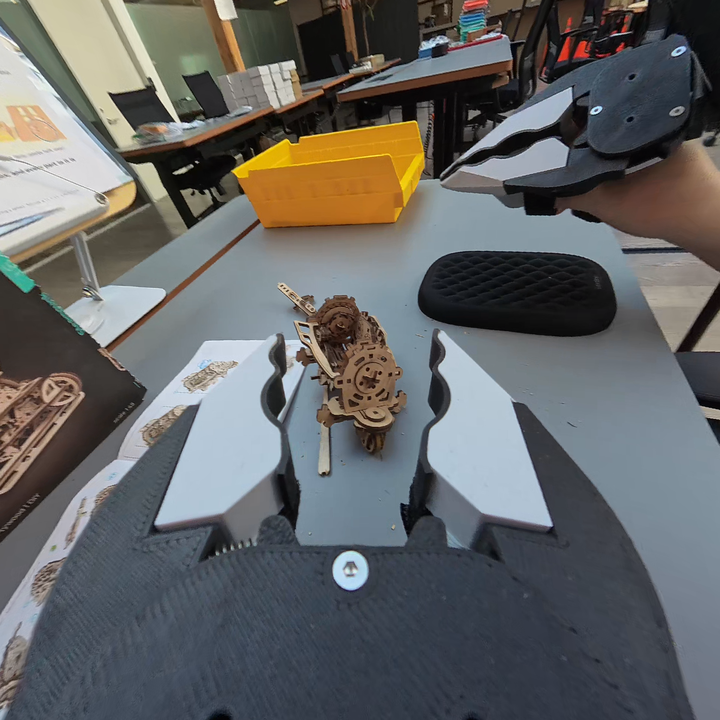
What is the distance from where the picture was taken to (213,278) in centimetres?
47.9

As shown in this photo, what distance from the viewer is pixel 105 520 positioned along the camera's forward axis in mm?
62

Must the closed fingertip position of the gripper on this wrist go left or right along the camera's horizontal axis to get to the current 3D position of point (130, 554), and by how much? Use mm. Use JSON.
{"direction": "left", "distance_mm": 42}

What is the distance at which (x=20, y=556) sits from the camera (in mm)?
219

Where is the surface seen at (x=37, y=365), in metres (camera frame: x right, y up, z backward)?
(-0.243, -0.004, -0.228)

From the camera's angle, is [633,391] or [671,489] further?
[633,391]

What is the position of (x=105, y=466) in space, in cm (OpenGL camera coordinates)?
(-22.1, -9.3, -26.2)

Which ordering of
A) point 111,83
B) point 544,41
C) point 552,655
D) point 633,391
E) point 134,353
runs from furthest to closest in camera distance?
point 544,41 > point 111,83 > point 134,353 > point 633,391 > point 552,655

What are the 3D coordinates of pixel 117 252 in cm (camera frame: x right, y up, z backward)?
(-236.2, 105.0, -294.3)

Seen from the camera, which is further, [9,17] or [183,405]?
[9,17]

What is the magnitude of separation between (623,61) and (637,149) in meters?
0.066

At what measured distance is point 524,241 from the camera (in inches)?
15.88

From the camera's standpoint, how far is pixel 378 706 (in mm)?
38

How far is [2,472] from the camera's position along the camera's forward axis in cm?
22.1

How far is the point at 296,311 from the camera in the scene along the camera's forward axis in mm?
378

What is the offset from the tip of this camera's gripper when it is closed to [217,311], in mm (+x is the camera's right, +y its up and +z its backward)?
(-192, 51, -254)

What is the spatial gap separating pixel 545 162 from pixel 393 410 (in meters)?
0.211

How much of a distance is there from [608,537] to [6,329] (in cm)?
33.5

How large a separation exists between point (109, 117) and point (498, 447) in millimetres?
5416

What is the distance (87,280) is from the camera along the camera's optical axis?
44.2 cm

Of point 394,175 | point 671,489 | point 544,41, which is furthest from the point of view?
point 544,41

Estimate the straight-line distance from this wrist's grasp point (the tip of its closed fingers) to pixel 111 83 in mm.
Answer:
5537

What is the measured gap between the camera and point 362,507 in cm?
20.3

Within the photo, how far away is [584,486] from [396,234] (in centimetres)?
47.2

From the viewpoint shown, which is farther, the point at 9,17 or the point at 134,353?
the point at 9,17

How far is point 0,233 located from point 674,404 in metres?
0.600

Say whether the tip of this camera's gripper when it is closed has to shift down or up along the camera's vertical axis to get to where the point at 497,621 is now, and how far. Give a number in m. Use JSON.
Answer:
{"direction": "down", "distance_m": 0.053}
